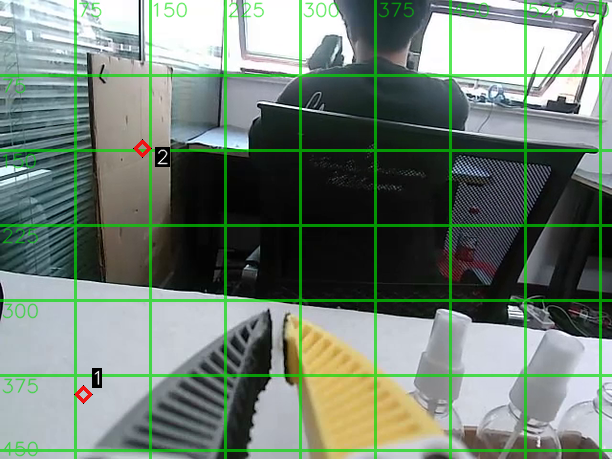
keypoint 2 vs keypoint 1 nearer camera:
Keypoint 1.
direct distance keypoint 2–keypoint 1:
961 millimeters.
